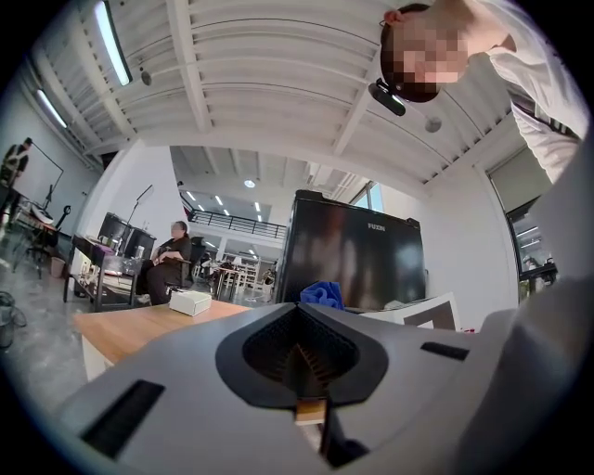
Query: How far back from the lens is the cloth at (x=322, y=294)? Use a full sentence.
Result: Seen from the camera, the cloth at (x=322, y=294) lies at a depth of 0.23 m.
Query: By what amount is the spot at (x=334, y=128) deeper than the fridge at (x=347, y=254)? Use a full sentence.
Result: The spot at (x=334, y=128) is farther from the camera than the fridge at (x=347, y=254) by 1.27 m.
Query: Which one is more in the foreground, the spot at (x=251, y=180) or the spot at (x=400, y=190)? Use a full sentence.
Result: Looking at the spot at (x=251, y=180) and the spot at (x=400, y=190), the camera sits closer to the spot at (x=400, y=190).
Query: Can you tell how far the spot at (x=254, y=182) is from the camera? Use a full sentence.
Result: From the lens, the spot at (x=254, y=182) is about 5.58 m away.
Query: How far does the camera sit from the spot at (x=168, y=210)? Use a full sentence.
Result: From the viewpoint of this photo, the spot at (x=168, y=210) is 3.25 m away.
